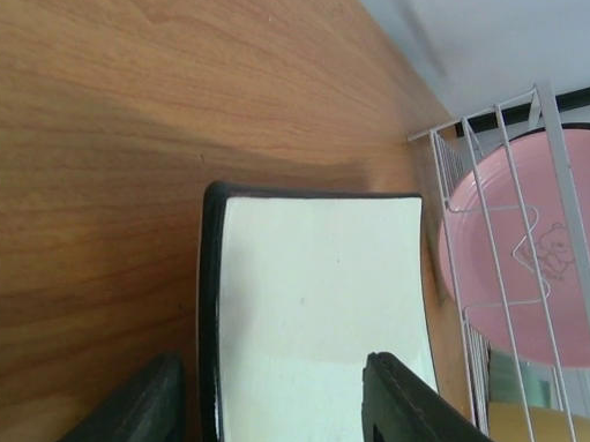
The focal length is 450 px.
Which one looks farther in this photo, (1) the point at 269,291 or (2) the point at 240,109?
(2) the point at 240,109

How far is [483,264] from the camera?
407 millimetres

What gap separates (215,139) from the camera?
0.138 metres

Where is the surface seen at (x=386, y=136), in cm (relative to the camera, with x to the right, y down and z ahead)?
(6.9, -6.5, 35.0)

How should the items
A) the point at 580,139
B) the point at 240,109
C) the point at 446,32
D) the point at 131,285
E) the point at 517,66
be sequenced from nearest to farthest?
the point at 131,285 → the point at 240,109 → the point at 580,139 → the point at 446,32 → the point at 517,66

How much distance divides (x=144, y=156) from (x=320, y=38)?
0.175m

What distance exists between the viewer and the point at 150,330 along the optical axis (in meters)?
0.100

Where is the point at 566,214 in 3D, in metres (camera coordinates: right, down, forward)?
(0.203, -0.005, 0.350)

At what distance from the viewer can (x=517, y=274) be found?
1.318 ft

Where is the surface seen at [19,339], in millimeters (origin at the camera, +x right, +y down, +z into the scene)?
(-47, 20, 73)

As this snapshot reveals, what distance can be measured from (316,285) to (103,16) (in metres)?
0.101

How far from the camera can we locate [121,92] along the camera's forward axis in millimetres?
105

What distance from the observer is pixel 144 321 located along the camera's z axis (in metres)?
0.099

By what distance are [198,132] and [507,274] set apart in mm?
352

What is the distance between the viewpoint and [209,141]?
135 mm

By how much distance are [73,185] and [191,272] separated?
0.131 ft

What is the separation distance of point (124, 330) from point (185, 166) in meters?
0.048

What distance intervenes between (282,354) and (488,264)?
327 millimetres

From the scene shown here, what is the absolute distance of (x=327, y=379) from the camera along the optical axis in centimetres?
15.0

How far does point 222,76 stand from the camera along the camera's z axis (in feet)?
0.488

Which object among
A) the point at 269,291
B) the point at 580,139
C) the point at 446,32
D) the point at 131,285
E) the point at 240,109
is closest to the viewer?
the point at 131,285

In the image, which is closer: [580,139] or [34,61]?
[34,61]

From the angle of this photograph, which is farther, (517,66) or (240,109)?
(517,66)
